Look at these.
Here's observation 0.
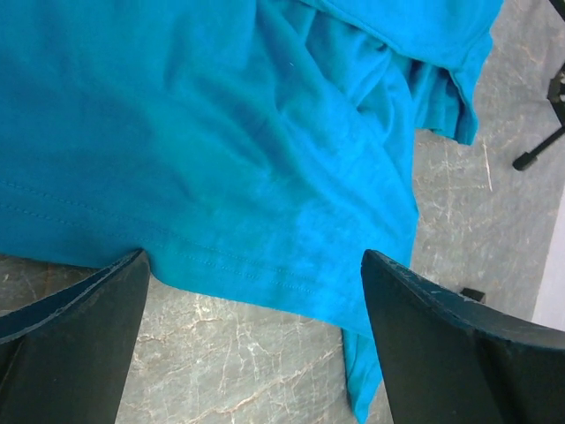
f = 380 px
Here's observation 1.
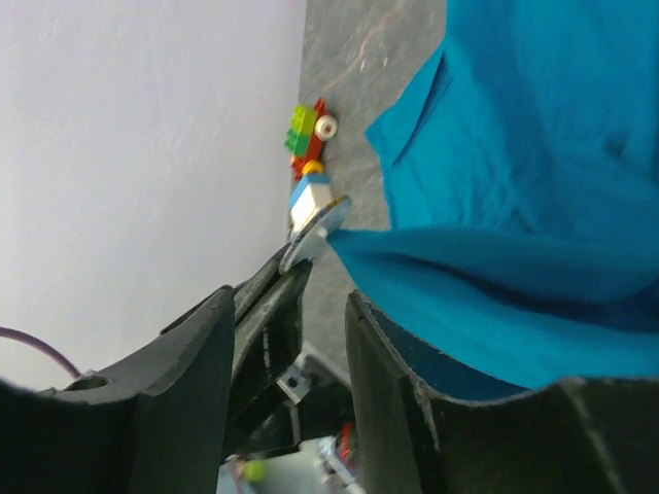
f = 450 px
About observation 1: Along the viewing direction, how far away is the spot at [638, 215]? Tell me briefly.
Close to 28.2 cm.
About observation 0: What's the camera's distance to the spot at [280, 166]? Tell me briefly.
Around 17.8 cm.
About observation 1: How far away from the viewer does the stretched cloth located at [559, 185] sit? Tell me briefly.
Around 32.3 cm.
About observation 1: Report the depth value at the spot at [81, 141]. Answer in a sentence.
That's 63.7 cm.
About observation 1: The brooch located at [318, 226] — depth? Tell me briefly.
18.0 cm, roughly.
